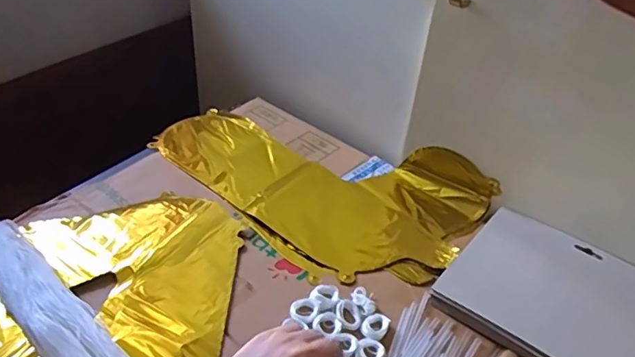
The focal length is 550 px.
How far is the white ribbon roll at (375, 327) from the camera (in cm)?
50.9
